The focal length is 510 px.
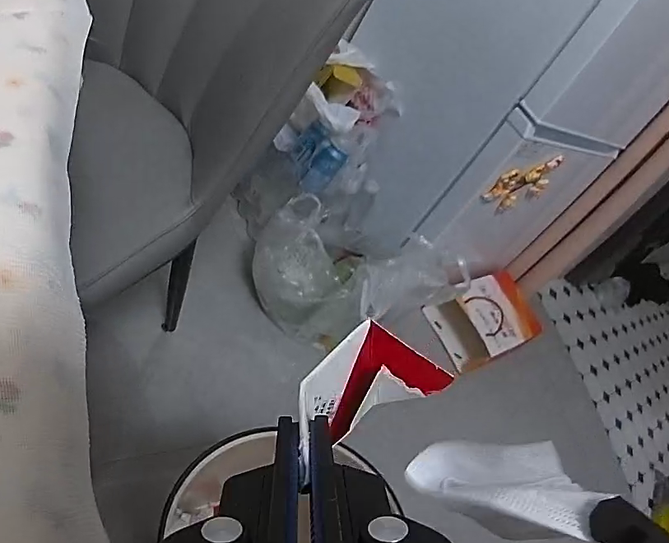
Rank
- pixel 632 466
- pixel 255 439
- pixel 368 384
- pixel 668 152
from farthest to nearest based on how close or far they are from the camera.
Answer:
pixel 632 466 → pixel 668 152 → pixel 255 439 → pixel 368 384

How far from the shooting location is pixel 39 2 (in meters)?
0.186

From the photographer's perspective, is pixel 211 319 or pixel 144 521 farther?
pixel 211 319

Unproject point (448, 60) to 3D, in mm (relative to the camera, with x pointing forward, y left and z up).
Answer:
(941, -234, 425)

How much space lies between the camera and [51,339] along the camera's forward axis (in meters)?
0.114

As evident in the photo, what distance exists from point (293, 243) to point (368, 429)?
0.410m

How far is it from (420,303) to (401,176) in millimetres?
292

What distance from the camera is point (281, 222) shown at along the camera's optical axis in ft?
3.029

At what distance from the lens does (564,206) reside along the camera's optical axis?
118.6cm

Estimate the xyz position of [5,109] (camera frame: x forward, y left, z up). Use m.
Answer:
(0.140, 0.111, 0.058)

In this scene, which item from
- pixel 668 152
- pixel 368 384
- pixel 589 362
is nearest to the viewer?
pixel 368 384

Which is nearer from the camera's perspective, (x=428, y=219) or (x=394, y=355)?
(x=394, y=355)

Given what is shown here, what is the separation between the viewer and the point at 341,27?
43.7cm

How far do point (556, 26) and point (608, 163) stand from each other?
47.2 centimetres

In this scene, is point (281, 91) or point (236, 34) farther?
point (236, 34)

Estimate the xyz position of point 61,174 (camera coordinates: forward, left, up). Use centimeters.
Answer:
(15.2, 9.2, 3.5)

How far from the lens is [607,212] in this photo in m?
1.147

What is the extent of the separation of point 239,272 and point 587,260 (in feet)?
4.046

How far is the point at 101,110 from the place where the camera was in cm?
58.2

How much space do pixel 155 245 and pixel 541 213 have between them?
37.37 inches

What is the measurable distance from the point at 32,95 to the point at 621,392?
1.816 meters

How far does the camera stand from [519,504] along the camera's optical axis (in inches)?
7.25

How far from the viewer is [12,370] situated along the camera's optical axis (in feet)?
0.324
